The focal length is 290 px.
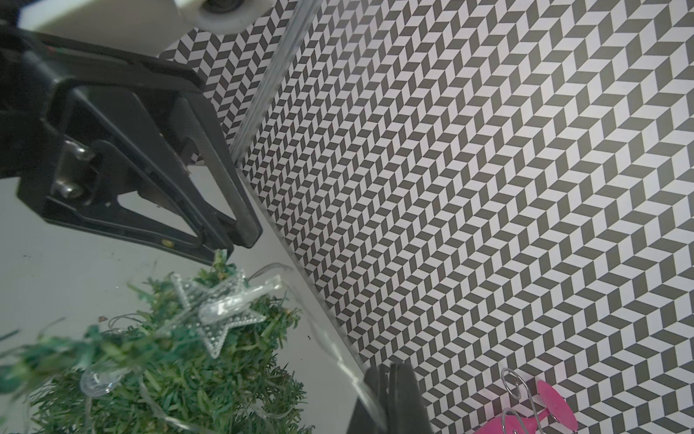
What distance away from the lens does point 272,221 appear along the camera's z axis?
832 millimetres

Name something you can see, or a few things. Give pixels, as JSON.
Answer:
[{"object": "string light", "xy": [96, 382]}]

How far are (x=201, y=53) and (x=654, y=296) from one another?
895 millimetres

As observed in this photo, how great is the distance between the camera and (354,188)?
2.142ft

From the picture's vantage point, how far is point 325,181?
2.298ft

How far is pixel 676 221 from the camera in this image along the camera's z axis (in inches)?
14.66

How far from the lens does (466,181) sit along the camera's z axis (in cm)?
51.8

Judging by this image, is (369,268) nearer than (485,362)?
No

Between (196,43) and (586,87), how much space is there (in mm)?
720

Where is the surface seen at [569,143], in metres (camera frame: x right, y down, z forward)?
(0.335, -0.103, 0.429)

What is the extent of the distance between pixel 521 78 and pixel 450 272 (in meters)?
0.328

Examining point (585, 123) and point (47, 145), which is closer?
point (47, 145)

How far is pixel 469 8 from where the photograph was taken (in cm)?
49.1

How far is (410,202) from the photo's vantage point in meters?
0.582

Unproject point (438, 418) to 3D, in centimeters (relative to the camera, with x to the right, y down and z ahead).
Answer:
(2.5, 5.1, 8.0)

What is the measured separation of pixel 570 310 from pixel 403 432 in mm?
516

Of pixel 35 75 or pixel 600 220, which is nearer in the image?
pixel 35 75

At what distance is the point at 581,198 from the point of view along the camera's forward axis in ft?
1.401
